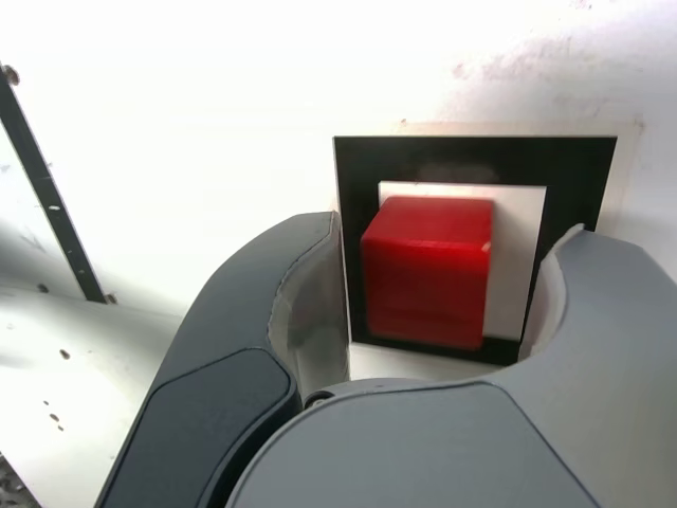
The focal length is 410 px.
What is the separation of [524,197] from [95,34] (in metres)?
0.19

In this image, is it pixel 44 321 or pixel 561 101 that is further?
pixel 44 321

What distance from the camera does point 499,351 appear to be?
0.611ft

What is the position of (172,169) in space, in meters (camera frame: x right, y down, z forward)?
(-0.078, -0.041, 0.198)

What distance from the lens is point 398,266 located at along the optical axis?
132mm

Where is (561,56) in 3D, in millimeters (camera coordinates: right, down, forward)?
(69, -61, 126)

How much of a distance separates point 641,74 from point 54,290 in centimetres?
34.0

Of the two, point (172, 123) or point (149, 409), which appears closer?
point (149, 409)

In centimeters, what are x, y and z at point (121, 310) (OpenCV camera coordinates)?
(-14.1, 3.7, 27.0)

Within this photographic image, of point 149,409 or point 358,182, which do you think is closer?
point 149,409

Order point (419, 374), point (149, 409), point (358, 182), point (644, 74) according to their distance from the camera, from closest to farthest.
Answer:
point (149, 409), point (644, 74), point (358, 182), point (419, 374)

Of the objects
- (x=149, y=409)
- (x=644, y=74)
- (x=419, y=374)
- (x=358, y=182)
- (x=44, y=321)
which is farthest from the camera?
(x=44, y=321)

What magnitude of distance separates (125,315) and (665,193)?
0.950 feet

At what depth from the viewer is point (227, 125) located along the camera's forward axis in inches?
6.94

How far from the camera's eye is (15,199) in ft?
0.82

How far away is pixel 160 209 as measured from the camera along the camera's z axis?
0.21 metres

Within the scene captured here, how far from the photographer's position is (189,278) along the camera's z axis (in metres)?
0.23

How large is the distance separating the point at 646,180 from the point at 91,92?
23.0 centimetres

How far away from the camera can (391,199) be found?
6.39 inches

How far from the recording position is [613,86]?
125 mm

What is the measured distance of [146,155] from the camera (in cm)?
19.9

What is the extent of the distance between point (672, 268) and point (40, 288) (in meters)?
0.36

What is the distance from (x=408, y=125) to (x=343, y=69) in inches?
1.23
